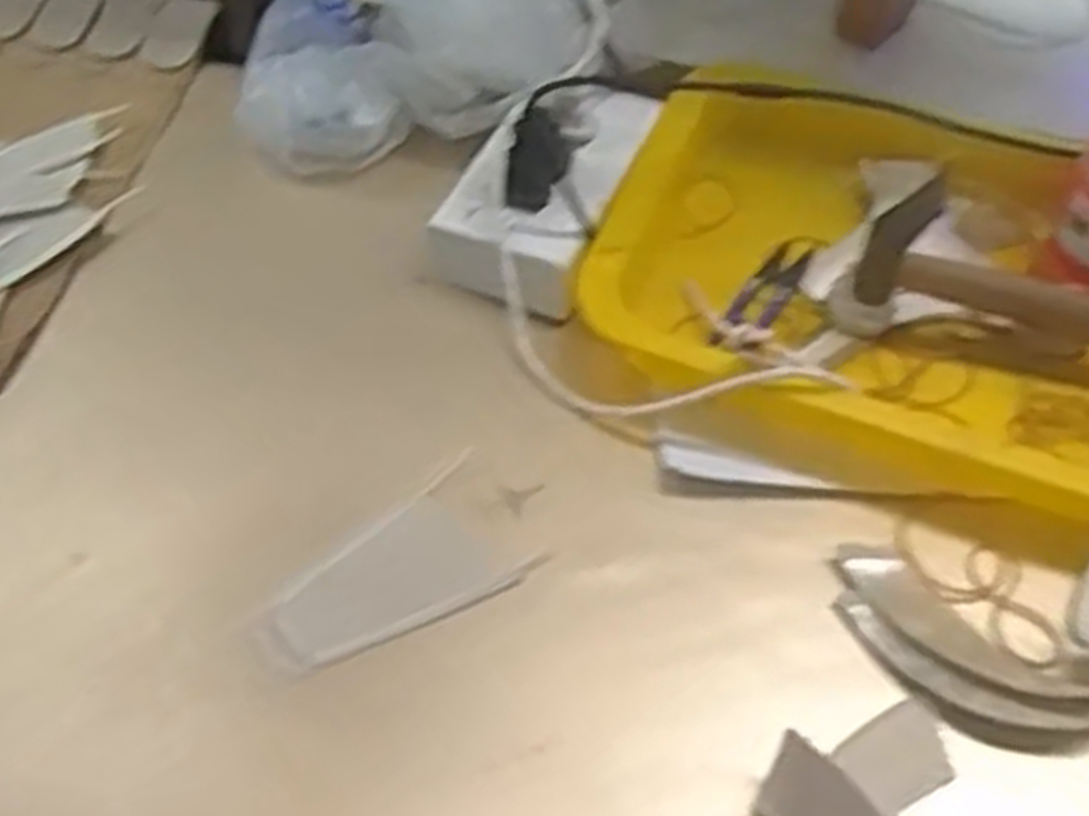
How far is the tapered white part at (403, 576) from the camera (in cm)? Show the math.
Edges: (291, 670), (534, 488)
Physical span ≈ 11.9 cm
Apparent span = √((534 - 291)² + (670 - 488)²) = 304 px
Focal length ≈ 1260 px
Depth = focal length · physical span / apparent span = 1260 · 11.9 / 304 = 49.3 cm
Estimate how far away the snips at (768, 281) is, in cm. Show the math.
Edges: (804, 243), (739, 328)
Physical span ≈ 4.9 cm
Apparent span = √((804 - 739)² + (328 - 243)²) = 107 px
Depth = focal length · physical span / apparent span = 1260 · 4.9 / 107 = 57.7 cm
